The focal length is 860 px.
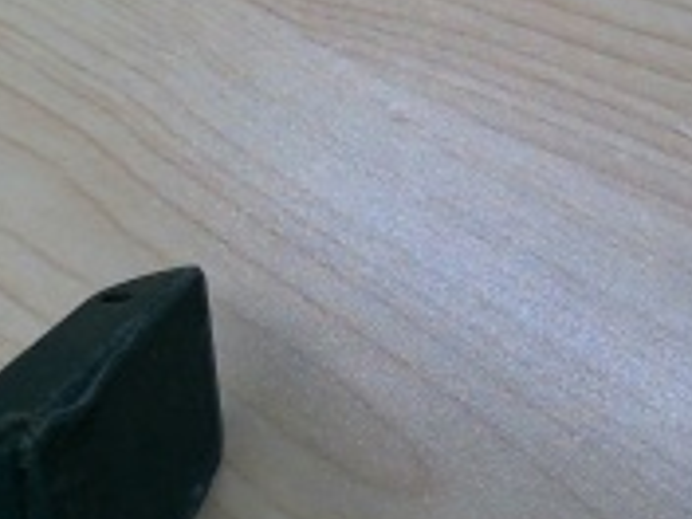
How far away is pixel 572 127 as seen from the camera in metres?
0.120

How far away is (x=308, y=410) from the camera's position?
0.346ft

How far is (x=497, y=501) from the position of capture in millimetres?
96

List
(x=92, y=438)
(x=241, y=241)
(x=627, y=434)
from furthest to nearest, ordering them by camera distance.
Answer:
(x=241, y=241) > (x=627, y=434) > (x=92, y=438)

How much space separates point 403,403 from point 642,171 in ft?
0.154

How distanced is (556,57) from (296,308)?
2.15 inches

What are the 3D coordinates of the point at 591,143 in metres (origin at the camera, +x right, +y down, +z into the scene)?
(0.035, -0.017, 0.118)

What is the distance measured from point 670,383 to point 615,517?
0.018 metres

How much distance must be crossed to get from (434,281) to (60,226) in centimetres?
5.2

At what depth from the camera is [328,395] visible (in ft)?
0.347

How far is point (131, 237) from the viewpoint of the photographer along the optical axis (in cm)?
12.1

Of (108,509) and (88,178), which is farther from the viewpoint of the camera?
(88,178)

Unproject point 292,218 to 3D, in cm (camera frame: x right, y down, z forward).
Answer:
(-0.7, -0.5, 11.9)

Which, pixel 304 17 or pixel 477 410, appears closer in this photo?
pixel 477 410

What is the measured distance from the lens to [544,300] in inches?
4.24

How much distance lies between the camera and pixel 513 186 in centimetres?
11.7

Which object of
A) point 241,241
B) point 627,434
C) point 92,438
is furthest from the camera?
point 241,241

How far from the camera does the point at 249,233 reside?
0.390 ft

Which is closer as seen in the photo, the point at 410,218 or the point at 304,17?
the point at 410,218

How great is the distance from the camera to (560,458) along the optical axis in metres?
0.098

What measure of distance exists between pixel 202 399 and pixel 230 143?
4.7 centimetres

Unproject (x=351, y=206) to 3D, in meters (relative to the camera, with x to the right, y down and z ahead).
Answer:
(0.001, -0.007, 0.119)
